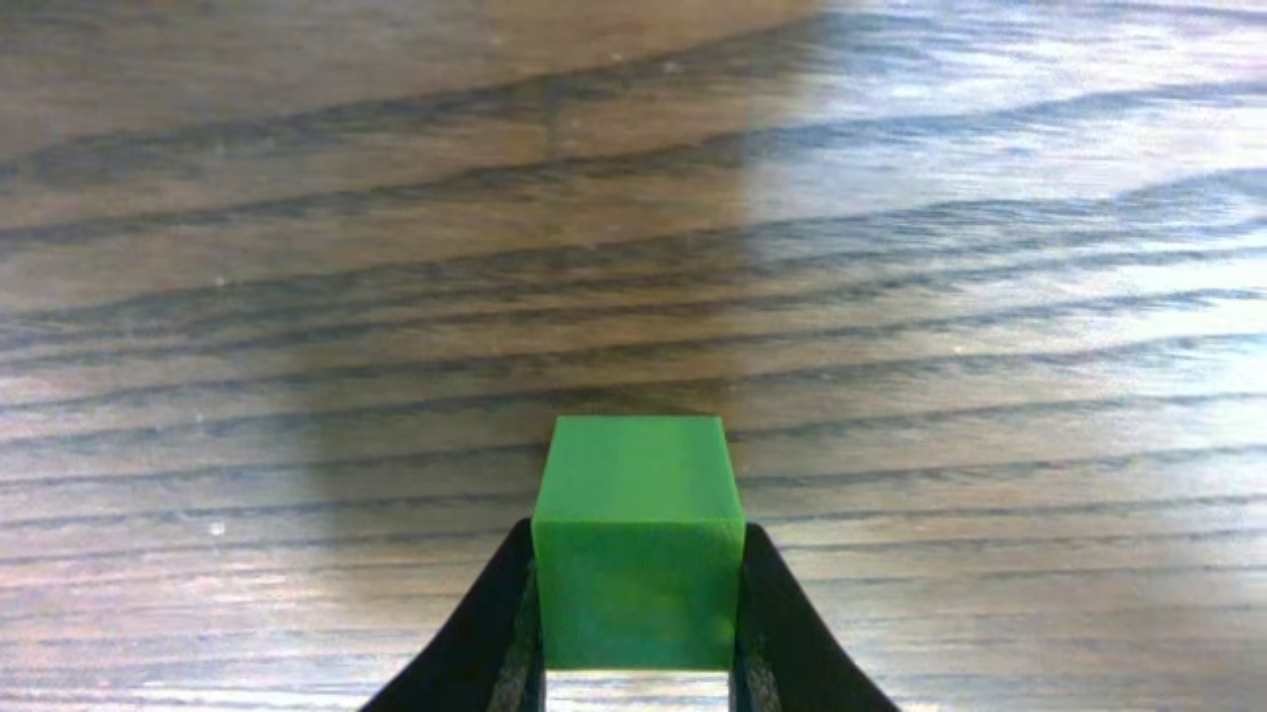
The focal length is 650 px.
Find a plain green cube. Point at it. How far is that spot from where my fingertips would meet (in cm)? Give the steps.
Where the fingertips would meet: at (632, 562), depth ≈ 9.9 cm
Plain green cube: at (640, 513), depth ≈ 8.3 cm
Forward = object depth - fingertip depth = 8.3 - 9.9 = -1.6 cm
Right of the fingertips ≈ 0.1 cm
Down from the fingertips ≈ -1.1 cm
Total distance = √(forward² + right² + down²) = √((-1.6)² + 0.1² + (-1.1)²) = 1.9 cm
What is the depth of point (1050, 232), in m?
0.091
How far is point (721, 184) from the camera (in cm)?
8.8
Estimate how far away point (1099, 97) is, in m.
0.084
